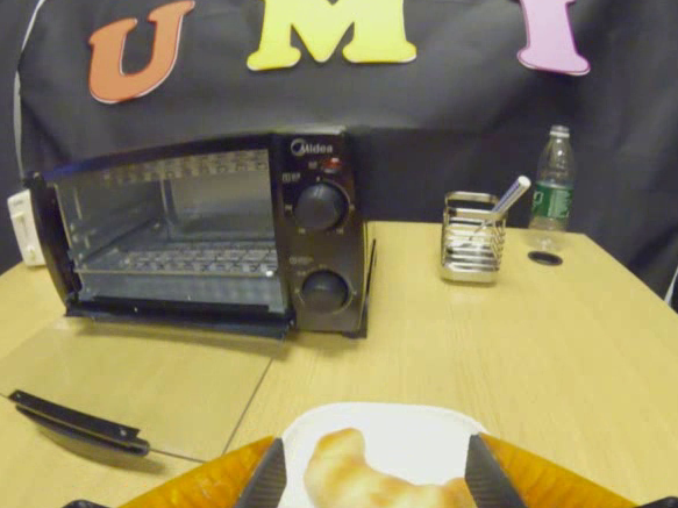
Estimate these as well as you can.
1. Check whether the distance from the camera to the point at <530, 163> exceeds 0.5 meters. (Y/N)
Y
2. Check whether the distance from the camera to the electric oven at <208, 228> exceeds 0.7 meters. (Y/N)
N
3. Check whether the distance from the camera to the point at <516, 429> exceeds 0.1 meters. (Y/N)
Y
